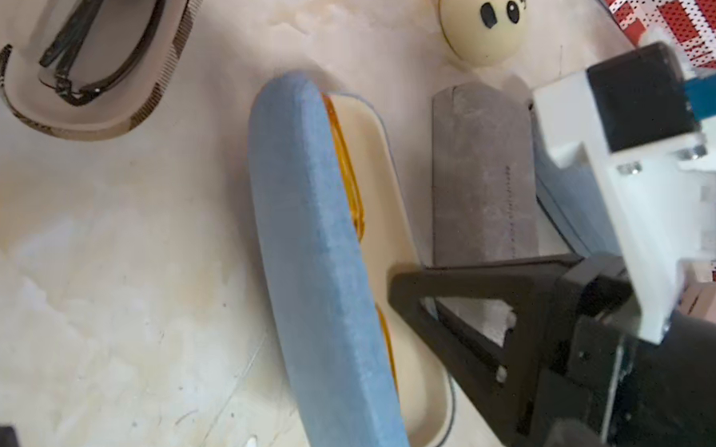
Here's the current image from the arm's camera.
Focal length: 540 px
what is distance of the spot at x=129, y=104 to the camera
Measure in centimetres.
17.1

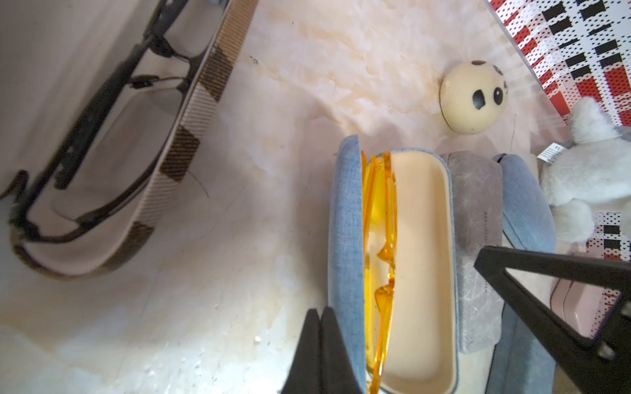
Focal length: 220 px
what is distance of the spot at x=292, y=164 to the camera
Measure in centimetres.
14.7

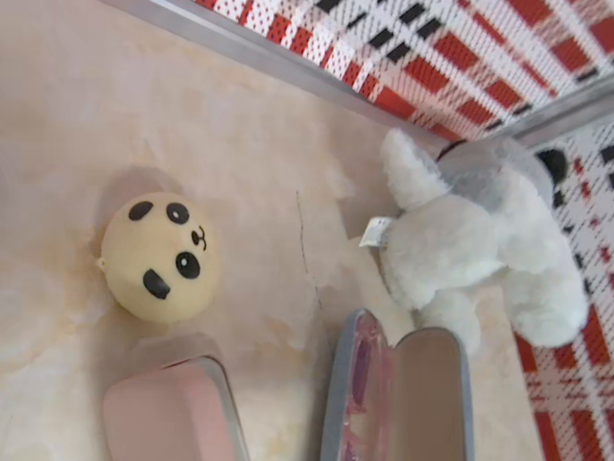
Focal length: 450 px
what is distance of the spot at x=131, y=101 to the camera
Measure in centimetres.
27.9

